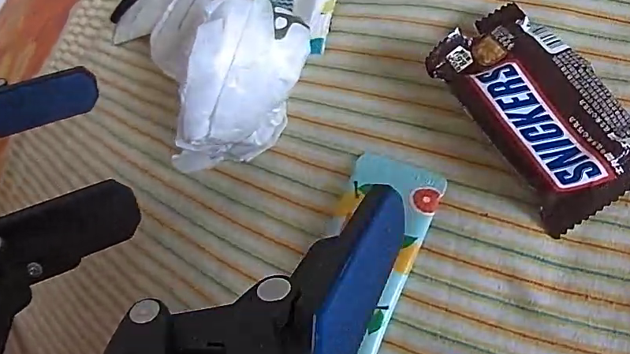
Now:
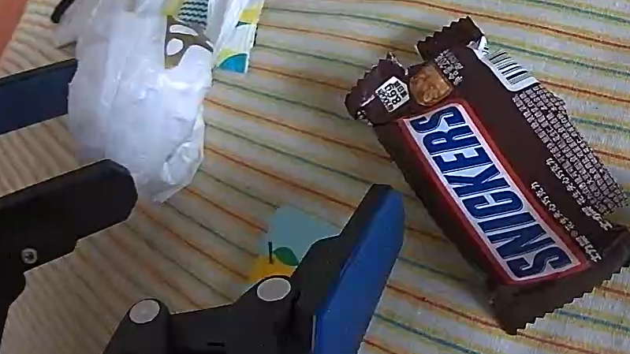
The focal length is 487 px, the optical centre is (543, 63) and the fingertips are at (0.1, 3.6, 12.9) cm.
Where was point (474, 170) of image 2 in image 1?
[526, 109]
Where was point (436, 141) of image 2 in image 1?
[497, 89]
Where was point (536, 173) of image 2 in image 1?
[572, 111]
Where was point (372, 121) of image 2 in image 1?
[445, 78]
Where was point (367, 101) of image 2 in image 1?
[439, 64]
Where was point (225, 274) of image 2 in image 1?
[308, 214]
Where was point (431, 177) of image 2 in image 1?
[494, 114]
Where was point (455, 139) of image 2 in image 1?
[511, 87]
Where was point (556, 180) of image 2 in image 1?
[587, 115]
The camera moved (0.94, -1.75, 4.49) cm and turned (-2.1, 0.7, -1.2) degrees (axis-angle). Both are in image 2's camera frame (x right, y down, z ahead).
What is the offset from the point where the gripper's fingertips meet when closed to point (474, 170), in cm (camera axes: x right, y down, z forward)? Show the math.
In image 1: (526, 109)
Lens distortion: small
Corrected for the turn = (526, 109) rotated by (2.1, -0.7, 1.2) degrees = (519, 91)
Disparity in y = 91 − 170 = -79 px
Pixels from centre = 91 − 63 = 28 px
Depth = (focal length × move down − pixels from centre × move ahead) ÷ disparity = (487 × (-1.75) − 28 × 4.49) ÷ (-79) = (-852.25 − 125.72) ÷ (-79) = -977.97 ÷ (-79) = 12.4 cm
Right of the camera = (x − centre x) × depth ÷ focal length = (474 − 543) × 12.4 ÷ 487 = -1.8 cm
Down from the camera = (y − centre y) × depth ÷ focal length = (170 − 63) × 12.4 ÷ 487 = 2.7 cm
From the fingertips = (right, down, depth) − fingertips = (-1.8, 2.7, 12.4) − (0.1, 3.6, 12.9) = (-1.9, -0.9, -0.5) cm
Between the fingers? yes
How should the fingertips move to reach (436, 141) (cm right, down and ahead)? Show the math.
In image 1: (497, 89)
Lens distortion: small
Corrected for the turn = (497, 89) rotated by (2.1, -0.7, 1.2) degrees = (491, 70)
Disparity in y = 70 − 141 = -71 px
Pixels from centre = 70 − 63 = 7 px
Depth = (focal length × move down − pixels from centre × move ahead) ÷ disparity = (487 × (-1.75) − 7 × 4.49) ÷ (-71) = (-852.25 − 31.43) ÷ (-71) = -883.68 ÷ (-71) = 12.4 cm
Right of the camera = (x − centre x) × depth ÷ focal length = (436 − 543) × 12.4 ÷ 487 = -2.7 cm
Down from the camera = (y − centre y) × depth ÷ focal length = (141 − 63) × 12.4 ÷ 487 = 2.0 cm
From the fingertips = (right, down, depth) − fingertips = (-2.7, 2.0, 12.4) − (0.1, 3.6, 12.9) = (-2.8, -1.6, -0.5) cm
Between the fingers? maybe
